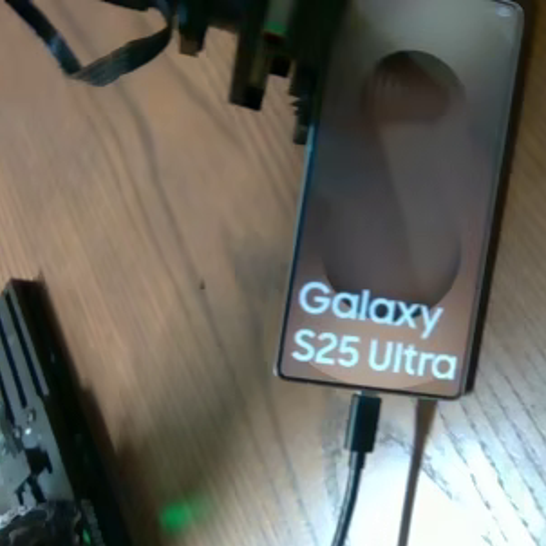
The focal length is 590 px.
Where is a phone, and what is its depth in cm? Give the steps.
Location: (409, 132)
Edges: (306, 176), (497, 205)
Span in pixels = √((497 - 306)² + (205 - 176)²) = 193 px
True span ≈ 7.6 cm
Distance = focal length × true span / span in pixels = 590 × 7.6 / 193 = 23.2 cm
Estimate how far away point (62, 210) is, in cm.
42.9
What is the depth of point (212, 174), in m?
0.339
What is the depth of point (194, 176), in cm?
34.8
